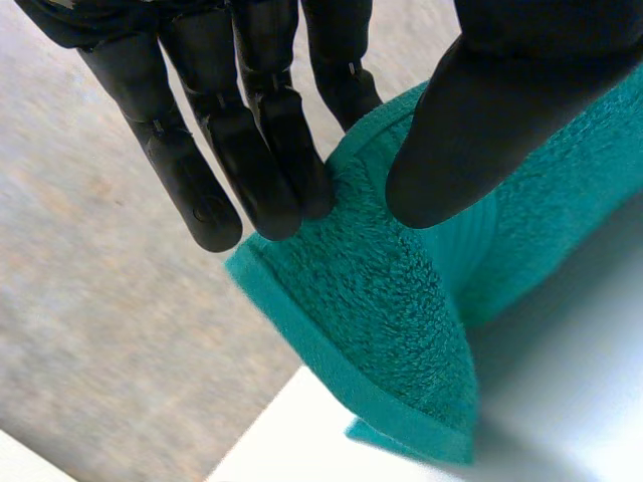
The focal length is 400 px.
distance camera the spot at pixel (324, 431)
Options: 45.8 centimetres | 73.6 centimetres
45.8 centimetres
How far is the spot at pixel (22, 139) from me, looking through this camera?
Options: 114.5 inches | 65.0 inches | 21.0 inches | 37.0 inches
21.0 inches
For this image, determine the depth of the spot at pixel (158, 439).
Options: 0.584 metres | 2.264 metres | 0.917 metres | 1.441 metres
0.584 metres
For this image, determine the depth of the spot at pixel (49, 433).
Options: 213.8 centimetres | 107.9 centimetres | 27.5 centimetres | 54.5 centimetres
54.5 centimetres
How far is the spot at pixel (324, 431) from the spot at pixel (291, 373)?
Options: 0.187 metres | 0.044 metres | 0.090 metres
0.187 metres
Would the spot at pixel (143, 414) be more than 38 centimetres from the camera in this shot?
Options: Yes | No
Yes
